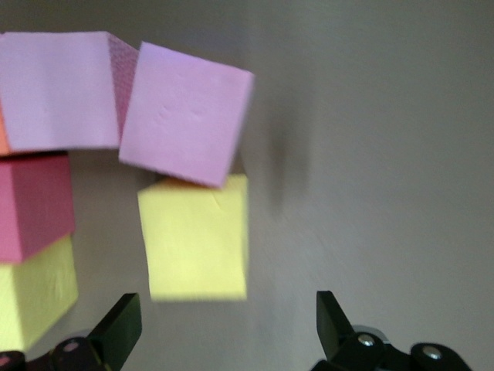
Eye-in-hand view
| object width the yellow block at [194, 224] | 2.3 inches. |
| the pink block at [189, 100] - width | 2.4 inches. |
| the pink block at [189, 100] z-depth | 6.2 inches. |
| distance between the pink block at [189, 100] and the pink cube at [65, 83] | 2.5 inches. |
